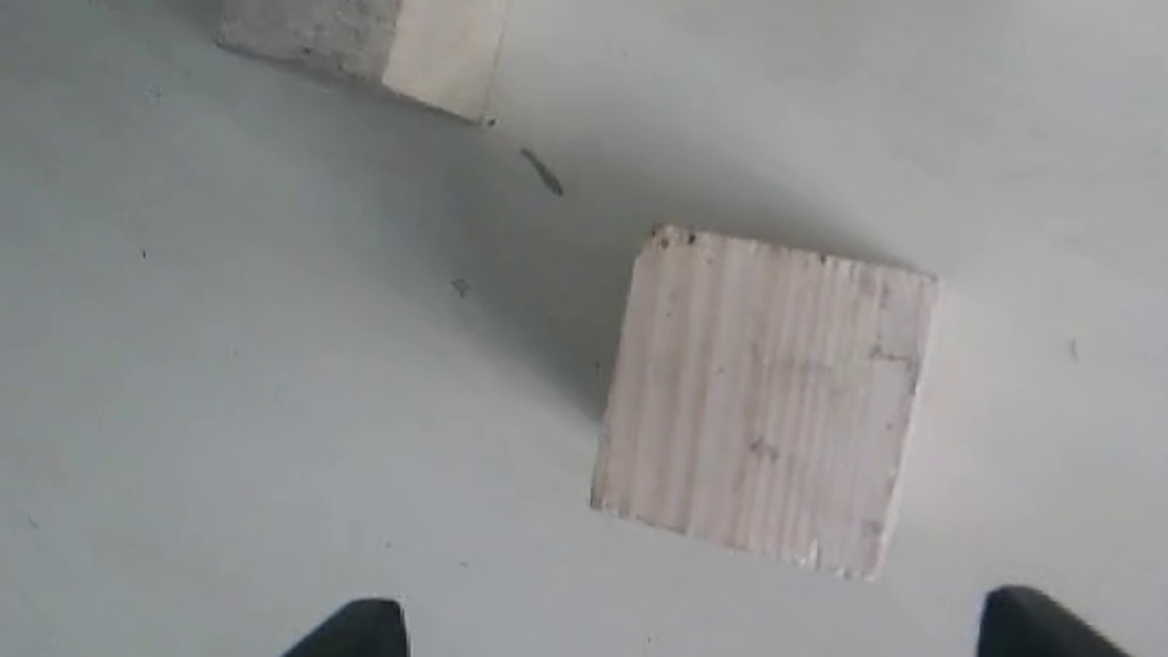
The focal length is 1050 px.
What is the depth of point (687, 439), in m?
0.174
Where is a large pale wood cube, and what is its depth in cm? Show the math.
Pixel: (758, 420)
Edges: (735, 547), (790, 251)
Size in the image = sqrt((790 - 735)^2 + (547 - 251)^2) = 301 px
Real size: about 4.9 cm
Distance from the camera = focal length * real size / size in the image = 1050 * 4.9 / 301 = 17.1 cm
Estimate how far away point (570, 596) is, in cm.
23.6
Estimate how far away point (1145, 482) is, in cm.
20.1
